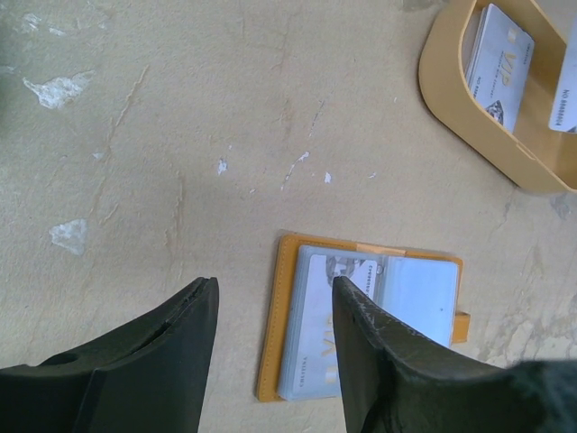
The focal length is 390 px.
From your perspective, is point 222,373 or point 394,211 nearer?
point 222,373

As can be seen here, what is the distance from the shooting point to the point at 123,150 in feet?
0.66

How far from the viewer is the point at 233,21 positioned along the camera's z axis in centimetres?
22.3

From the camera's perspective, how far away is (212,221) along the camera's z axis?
0.22m

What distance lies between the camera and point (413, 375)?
0.06 meters

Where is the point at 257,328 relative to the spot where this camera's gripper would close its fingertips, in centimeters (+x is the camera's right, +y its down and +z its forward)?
(-1.3, 4.2, 8.7)

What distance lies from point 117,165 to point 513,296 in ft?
1.12

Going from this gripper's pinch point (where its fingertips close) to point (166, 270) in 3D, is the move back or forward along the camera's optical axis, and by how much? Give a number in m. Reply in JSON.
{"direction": "forward", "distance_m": 0.062}

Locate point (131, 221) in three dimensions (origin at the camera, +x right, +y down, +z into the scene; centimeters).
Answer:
(-8.2, 0.3, 20.2)

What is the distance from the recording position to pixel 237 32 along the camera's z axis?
22.5 cm

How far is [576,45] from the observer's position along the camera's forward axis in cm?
24.3

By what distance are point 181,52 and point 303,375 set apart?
0.20m

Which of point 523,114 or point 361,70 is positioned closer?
point 361,70

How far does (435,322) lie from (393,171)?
0.11 m

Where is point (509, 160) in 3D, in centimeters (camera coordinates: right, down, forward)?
(17.2, -4.4, 29.7)

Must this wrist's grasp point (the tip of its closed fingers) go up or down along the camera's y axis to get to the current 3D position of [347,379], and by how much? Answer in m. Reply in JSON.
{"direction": "down", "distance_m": 0.018}

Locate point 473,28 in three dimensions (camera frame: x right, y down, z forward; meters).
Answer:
(0.136, -0.138, 0.282)

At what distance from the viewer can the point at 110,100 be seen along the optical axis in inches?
7.73

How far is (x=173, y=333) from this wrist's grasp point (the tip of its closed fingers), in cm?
6.2

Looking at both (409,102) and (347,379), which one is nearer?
(347,379)

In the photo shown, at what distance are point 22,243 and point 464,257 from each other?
0.30 metres

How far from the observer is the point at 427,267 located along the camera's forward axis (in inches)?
10.93

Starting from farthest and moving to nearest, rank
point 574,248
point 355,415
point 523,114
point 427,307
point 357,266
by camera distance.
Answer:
point 574,248, point 523,114, point 427,307, point 357,266, point 355,415

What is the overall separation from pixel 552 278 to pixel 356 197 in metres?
0.25

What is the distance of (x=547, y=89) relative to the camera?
1.116 ft

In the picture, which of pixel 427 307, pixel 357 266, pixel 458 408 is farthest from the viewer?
pixel 427 307
